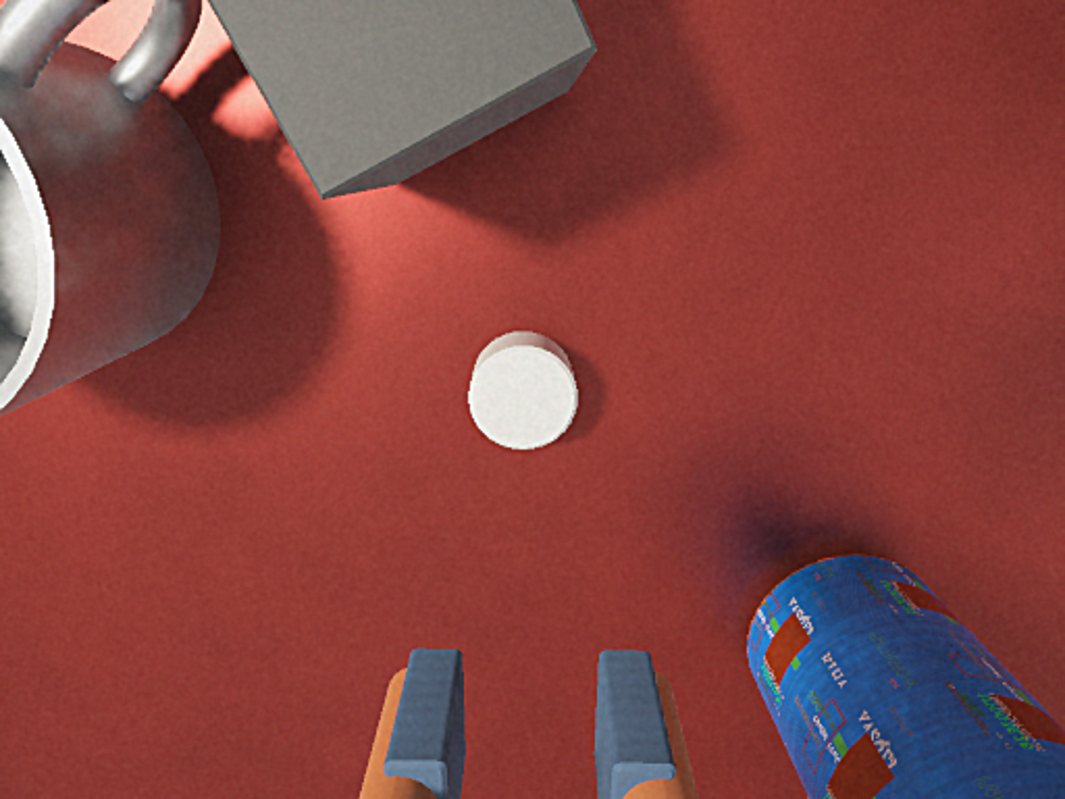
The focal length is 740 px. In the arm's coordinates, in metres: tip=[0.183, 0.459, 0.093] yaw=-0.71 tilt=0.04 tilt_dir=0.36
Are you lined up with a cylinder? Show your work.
Cylinder: pixel (523, 390)
Spot straight below the gripper: (524, 401)
Gap right in the picture ≈ 0.000 m
Gap up in the picture ≈ 0.004 m
Picture right, in the arm's axes = (cos(yaw), sin(yaw)) = (cos(-0.71), sin(-0.71)) = (0.758, -0.652)
Picture up, in the arm's axes = (-sin(yaw), cos(yaw)) = (0.652, 0.758)
Move = gap right × picture right + gap up × picture up = 0.000 × (0.758, -0.652) + 0.004 × (0.652, 0.758) = (0.003, 0.003) m
Goal = tip + move = (0.183, 0.459) + (0.003, 0.003) = (0.186, 0.462) m
Distance to move = √(0.003² + 0.003²) = 0.004 m
Lined up (within 0.02 m)? 0.004 < 0.02, so yes
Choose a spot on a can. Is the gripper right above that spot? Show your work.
Can: pixel (895, 691)
Spot straight below the gripper: (524, 401)
Gap right in the picture ≈ 0.094 m
Gap up in the picture ≈ -0.063 m
Picture right, in the arm's axes = (cos(yaw), sin(yaw)) = (cos(-0.71), sin(-0.71)) = (0.758, -0.652)
Picture up, in the arm's axes = (-sin(yaw), cos(yaw)) = (0.652, 0.758)
Move = gap right × picture right + gap up × picture up = 0.094 × (0.758, -0.652) + (-0.063) × (0.652, 0.758) = (0.030, -0.109) m
Goal = tip + move = (0.183, 0.459) + (0.030, -0.109) = (0.213, 0.350) m
Distance to move = √(0.030² + (-0.109)²) = 0.113 m
Lined up (within 0.02 m)? 0.113 ≥ 0.02, so no
